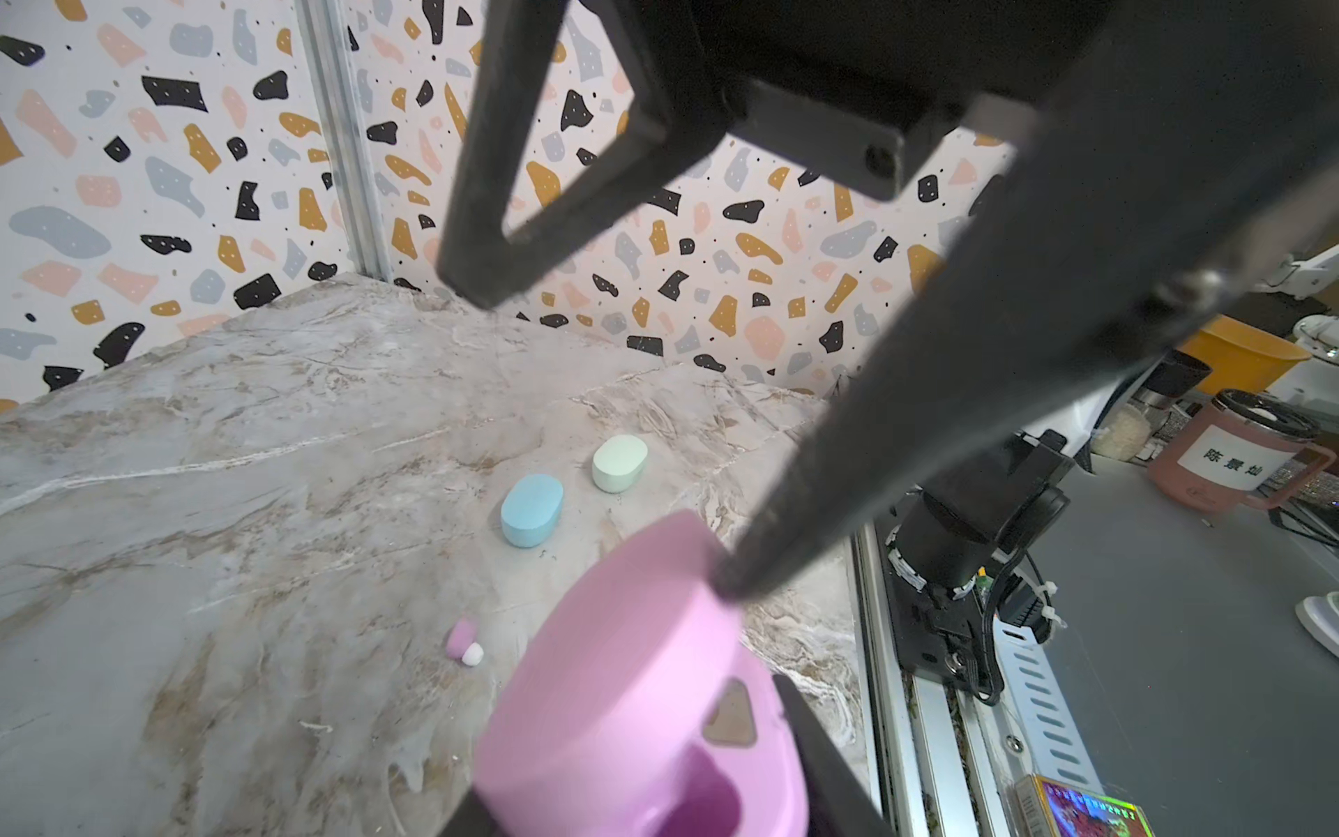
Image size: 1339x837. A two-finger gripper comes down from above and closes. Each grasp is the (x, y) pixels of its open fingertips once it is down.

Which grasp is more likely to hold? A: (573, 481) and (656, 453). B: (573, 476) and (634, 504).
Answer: A

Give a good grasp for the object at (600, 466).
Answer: [[589, 453], [654, 485]]

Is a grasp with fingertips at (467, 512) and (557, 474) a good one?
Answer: No

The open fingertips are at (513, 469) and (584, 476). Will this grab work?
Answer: No

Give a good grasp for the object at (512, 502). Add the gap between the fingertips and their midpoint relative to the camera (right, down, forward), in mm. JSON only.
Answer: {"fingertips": [[495, 511], [573, 522]], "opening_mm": 63, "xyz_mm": [-102, 57, 380]}

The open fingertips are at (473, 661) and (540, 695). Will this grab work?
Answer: No

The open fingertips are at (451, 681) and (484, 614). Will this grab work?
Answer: Yes

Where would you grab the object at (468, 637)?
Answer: [[437, 684], [485, 610]]

